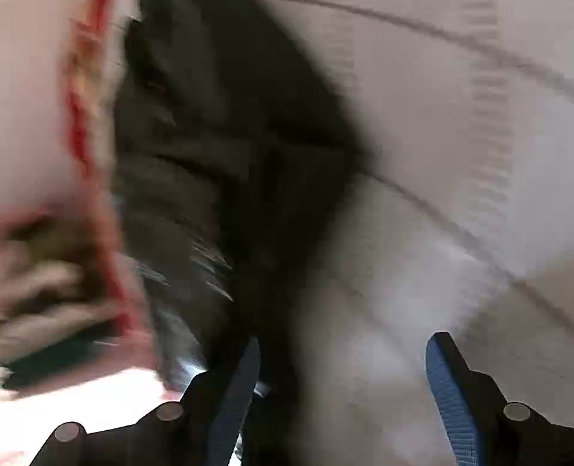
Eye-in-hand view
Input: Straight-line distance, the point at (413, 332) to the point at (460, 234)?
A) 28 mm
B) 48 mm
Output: B) 48 mm
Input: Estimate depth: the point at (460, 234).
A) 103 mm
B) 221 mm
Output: A) 103 mm
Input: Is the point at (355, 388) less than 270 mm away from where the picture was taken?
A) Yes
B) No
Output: A) Yes
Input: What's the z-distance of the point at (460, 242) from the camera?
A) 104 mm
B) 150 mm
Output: A) 104 mm
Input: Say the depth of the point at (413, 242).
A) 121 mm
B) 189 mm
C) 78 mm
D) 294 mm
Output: A) 121 mm
